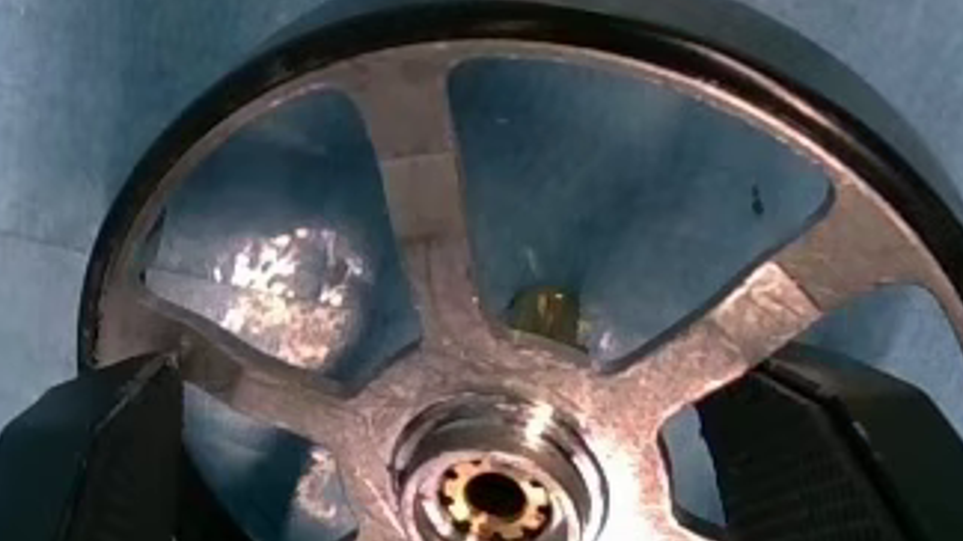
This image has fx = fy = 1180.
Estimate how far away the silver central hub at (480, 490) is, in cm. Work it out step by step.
Physical span ≈ 1.8 cm
Edge pixels: (396, 490), (598, 490)
Span in the image = 598 - 396 = 202 px
Distance = focal length × physical span / span in the image = 1180 × 1.8 / 202 = 10.5 cm
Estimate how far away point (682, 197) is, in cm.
11.4
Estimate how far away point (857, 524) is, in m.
0.076
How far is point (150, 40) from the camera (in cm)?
11.3
